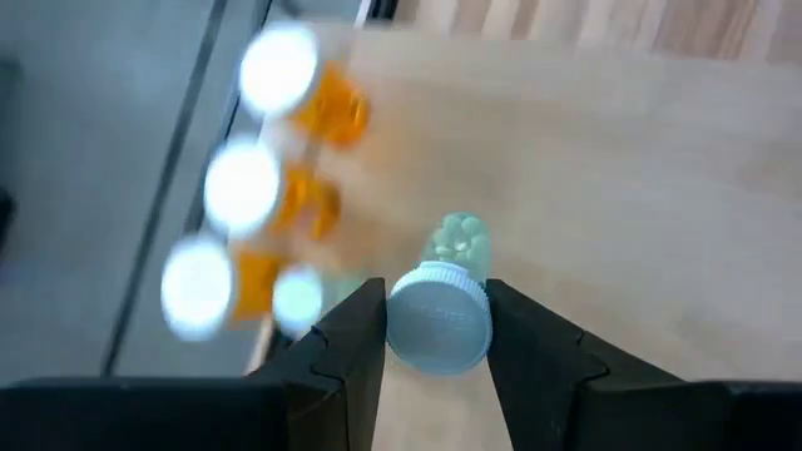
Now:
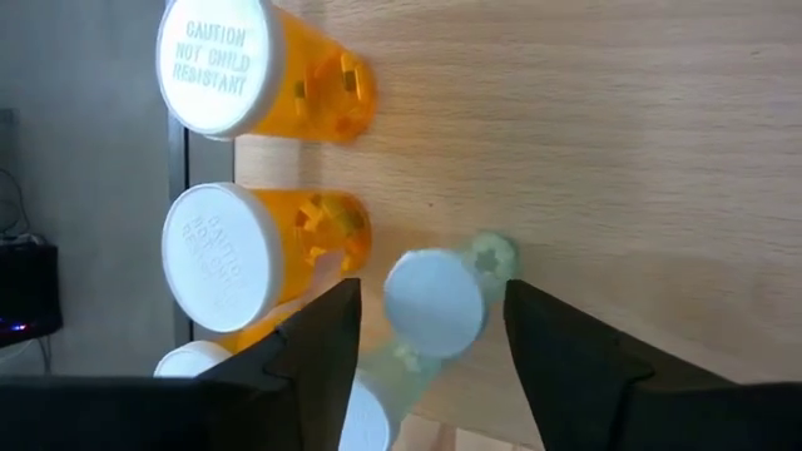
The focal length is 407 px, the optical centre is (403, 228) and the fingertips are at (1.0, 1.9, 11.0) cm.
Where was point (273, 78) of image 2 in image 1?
[310, 92]
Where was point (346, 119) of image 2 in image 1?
[344, 134]
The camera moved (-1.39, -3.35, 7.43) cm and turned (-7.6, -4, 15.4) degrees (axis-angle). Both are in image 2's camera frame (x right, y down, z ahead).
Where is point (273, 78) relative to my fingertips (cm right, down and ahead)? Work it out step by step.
Match in image 1: (310, 92)
Lens distortion: small
Without the rotation = (310, 92) rotated by (7.6, 4, -15.4) degrees = (294, 60)
Disparity in x = 294 − 273 = 21 px
Pixels from centre = 294 − 403 = -109 px
Depth = (focal length × move right − pixels from centre × move ahead) ÷ disparity = (407 × (-1.39) − (-109) × 7.43) ÷ 21 = (-565.73 − (-809.87)) ÷ 21 = 244.14 ÷ 21 = 11.6 cm
Right of the camera = (x − centre x) × depth ÷ focal length = (273 − 403) × 11.6 ÷ 407 = -3.7 cm
Down from the camera = (y − centre y) × depth ÷ focal length = (78 − 228) × 11.6 ÷ 407 = -4.3 cm
From the fingertips = (right, down, depth) − fingertips = (-3.7, -4.3, 11.6) − (1.0, 1.9, 11.0) = (-4.7, -6.2, 0.6) cm
Is that point where the fingertips would close? no
